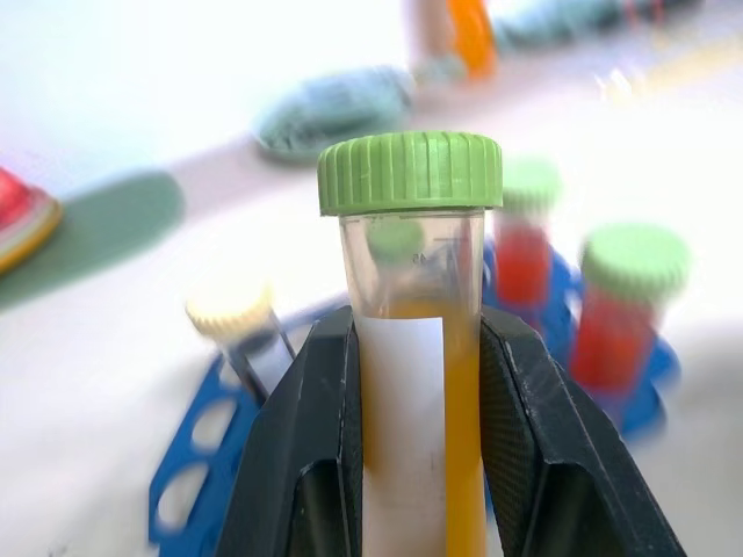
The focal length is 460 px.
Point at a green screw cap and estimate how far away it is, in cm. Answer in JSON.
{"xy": [409, 171], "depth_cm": 7.1}
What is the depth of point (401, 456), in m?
0.08
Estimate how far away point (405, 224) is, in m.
0.07
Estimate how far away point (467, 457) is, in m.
0.08
